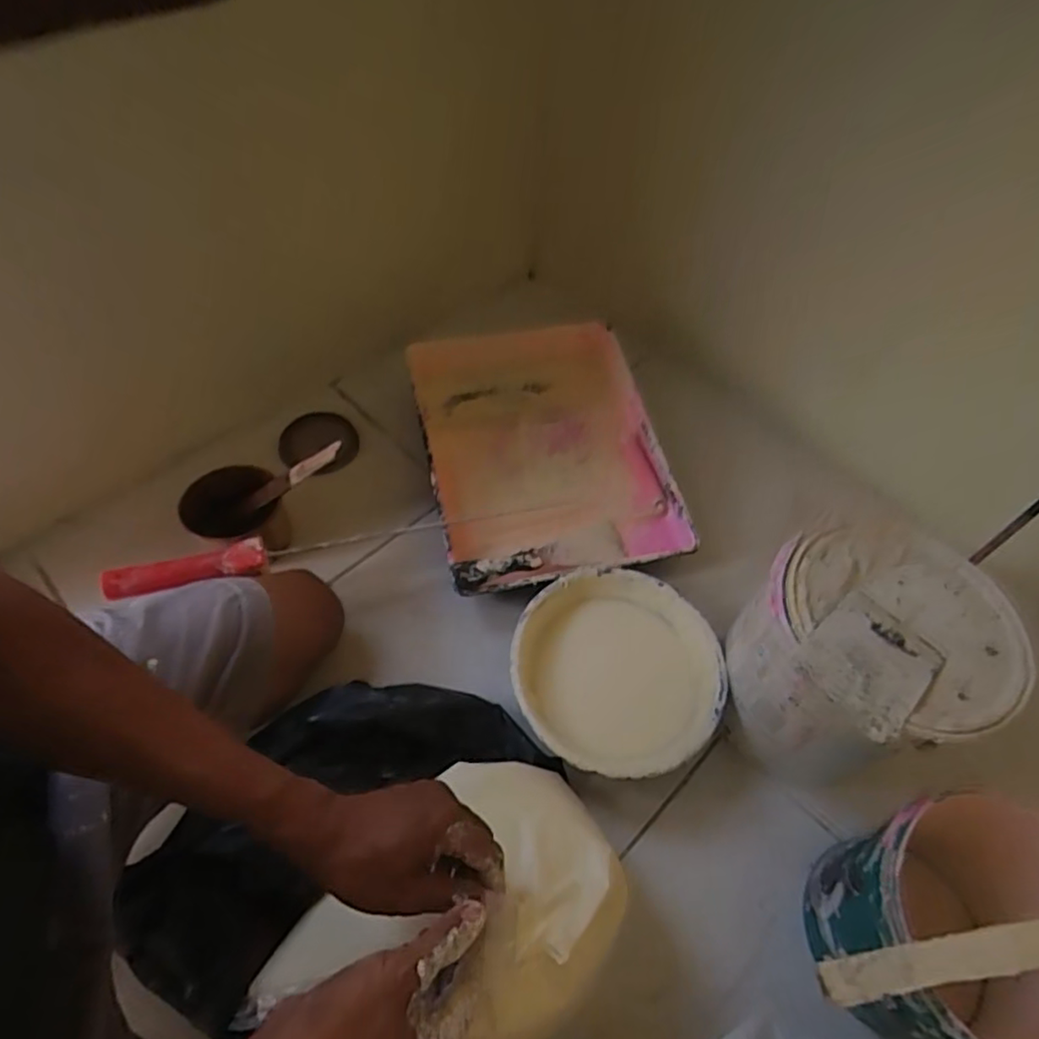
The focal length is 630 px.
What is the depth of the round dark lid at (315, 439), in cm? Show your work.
Edge pixels: (277, 443), (360, 442)
Real size ~ 10.6 cm
Apparent size = sqrt((360 - 277)**2 + (443 - 442)**2) = 83 px
Distance from the camera = focal length * real size / apparent size = 630 * 10.6 / 83 = 80.5 cm
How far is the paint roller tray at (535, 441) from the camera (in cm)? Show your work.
Edge pixels: (500, 333), (552, 581)
Real size ~ 30.9 cm
Apparent size = sqrt((552 - 500)**2 + (581 - 333)**2) = 253 px
Distance from the camera = focal length * real size / apparent size = 630 * 30.9 / 253 = 76.9 cm
